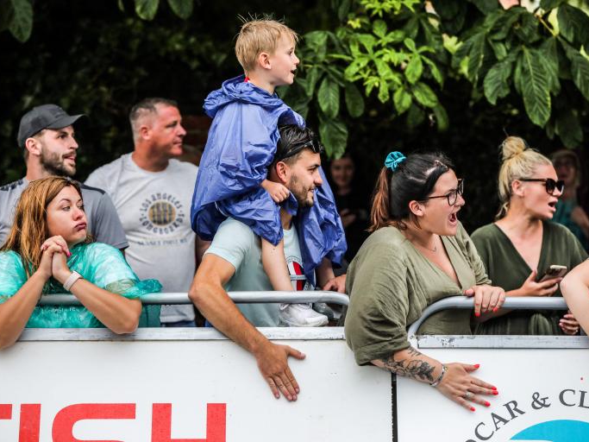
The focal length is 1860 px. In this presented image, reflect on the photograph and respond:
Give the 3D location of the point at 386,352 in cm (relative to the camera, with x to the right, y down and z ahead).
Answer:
(36, 52, 732)

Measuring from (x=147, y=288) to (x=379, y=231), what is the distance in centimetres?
103

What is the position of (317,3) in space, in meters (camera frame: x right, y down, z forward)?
(0.18, -1.68, 14.35)

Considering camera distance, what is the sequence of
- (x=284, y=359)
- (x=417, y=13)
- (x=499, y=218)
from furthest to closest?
1. (x=417, y=13)
2. (x=499, y=218)
3. (x=284, y=359)

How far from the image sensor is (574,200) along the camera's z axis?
12871 millimetres

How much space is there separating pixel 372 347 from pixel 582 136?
480cm

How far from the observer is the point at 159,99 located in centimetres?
1184

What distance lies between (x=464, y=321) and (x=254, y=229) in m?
0.99

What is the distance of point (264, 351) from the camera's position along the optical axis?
764 cm

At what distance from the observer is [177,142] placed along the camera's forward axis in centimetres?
1148

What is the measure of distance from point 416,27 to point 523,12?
0.75m

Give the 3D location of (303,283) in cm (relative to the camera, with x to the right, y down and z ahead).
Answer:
(4, 29, 858)

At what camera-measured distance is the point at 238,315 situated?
25.1ft

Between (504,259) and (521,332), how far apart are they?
21.3 inches

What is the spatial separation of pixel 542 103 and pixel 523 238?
1729 millimetres

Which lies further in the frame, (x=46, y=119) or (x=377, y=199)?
(x=46, y=119)

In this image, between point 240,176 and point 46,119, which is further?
point 46,119

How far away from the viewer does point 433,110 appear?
39.5 ft

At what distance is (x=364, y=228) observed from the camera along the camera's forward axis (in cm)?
1331

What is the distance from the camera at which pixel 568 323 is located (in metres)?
8.17

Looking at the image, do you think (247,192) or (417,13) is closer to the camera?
(247,192)

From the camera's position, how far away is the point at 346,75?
11.1 meters

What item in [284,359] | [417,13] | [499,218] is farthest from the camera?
[417,13]
